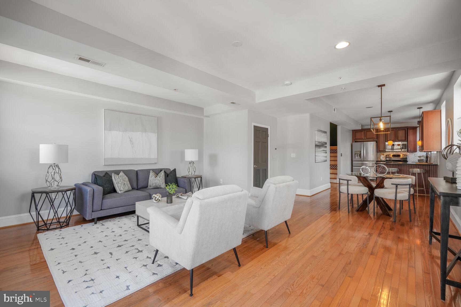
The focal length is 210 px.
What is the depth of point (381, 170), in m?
4.332
